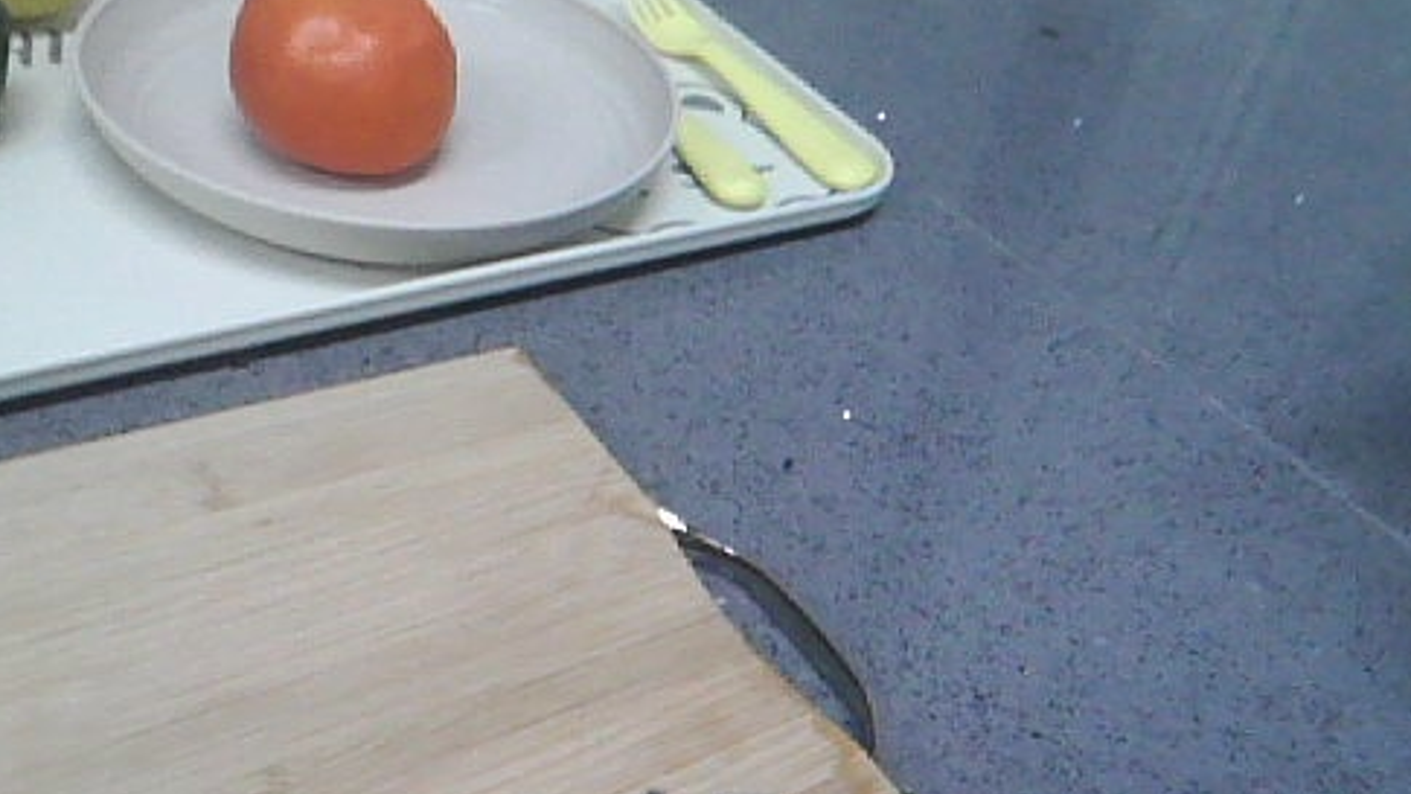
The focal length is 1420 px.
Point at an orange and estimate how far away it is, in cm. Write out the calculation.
Position in the image: (341, 53)
Opposite edges: (231, 68), (455, 68)
Apparent span = 455 − 231 = 224 px
Actual span ≈ 6.9 cm
Depth = focal length × actual span ÷ apparent span = 1420 × 6.9 ÷ 224 = 43.7 cm
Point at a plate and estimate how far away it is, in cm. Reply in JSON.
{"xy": [560, 132], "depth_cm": 53.3}
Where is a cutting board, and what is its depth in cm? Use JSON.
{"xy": [184, 746], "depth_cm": 29.1}
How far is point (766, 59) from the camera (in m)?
0.585
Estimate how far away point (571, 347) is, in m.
0.441
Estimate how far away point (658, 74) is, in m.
0.523
